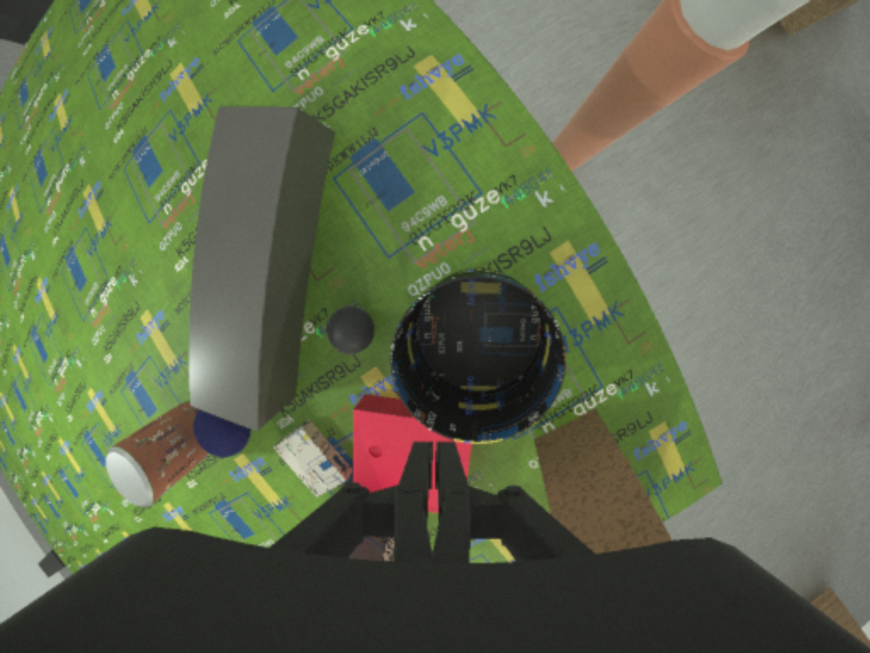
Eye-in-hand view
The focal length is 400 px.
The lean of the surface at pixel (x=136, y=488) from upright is 89 deg.
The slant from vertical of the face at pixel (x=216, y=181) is 90 deg.
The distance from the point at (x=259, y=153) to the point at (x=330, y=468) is 0.28 meters.
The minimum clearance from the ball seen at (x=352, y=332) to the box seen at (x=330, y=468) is 0.09 meters.
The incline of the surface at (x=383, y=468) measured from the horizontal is 0 deg.
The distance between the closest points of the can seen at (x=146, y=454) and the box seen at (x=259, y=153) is 0.06 meters.
